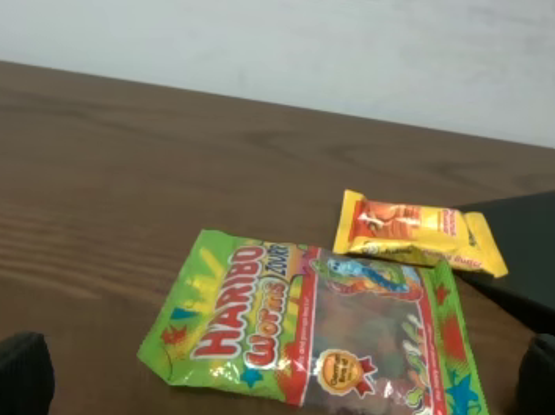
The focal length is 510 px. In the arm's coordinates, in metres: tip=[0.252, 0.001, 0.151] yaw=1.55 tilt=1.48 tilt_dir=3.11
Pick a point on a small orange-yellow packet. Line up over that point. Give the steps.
Small orange-yellow packet: pixel (422, 235)
Going straight down, the gripper lands: below the picture
Gap right in the picture ≈ 0.126 m
Gap up in the picture ≈ 0.238 m
Picture right, in the arm's axes = (cos(yaw), sin(yaw)) = (cos(1.55), sin(1.55)) = (0.021, 1.000)
Picture up, in the arm's axes = (-sin(yaw), cos(yaw)) = (-1.000, 0.021)
Move = gap right · picture right + gap up · picture up = 0.126 · (0.021, 1.000) + 0.238 · (-1.000, 0.021) = (-0.235, 0.131) m
New position = tip + move = (0.252, 0.001) + (-0.235, 0.131) = (0.017, 0.132) m
Distance to move = √((-0.235)² + 0.131²) = 0.269 m
Lined up to begin with (within 0.02 m)? 0.269 ≥ 0.02, so no
